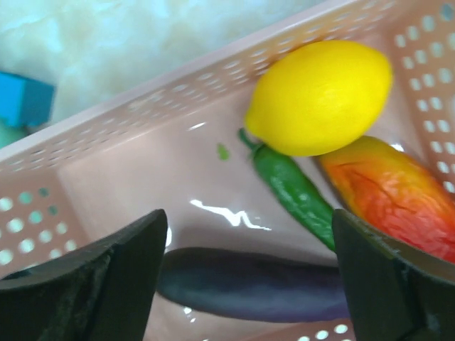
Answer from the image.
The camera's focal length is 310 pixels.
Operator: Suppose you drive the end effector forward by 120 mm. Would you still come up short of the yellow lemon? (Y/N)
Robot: N.
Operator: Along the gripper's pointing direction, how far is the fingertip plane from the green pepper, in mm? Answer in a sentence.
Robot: That'd be 42 mm.
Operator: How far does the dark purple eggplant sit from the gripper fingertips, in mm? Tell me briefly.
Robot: Looks like 76 mm.
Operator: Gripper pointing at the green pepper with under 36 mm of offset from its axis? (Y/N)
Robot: N.
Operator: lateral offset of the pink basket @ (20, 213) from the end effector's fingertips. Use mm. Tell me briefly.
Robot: About 151 mm left, I think.
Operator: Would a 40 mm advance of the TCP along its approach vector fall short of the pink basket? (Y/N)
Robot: N.
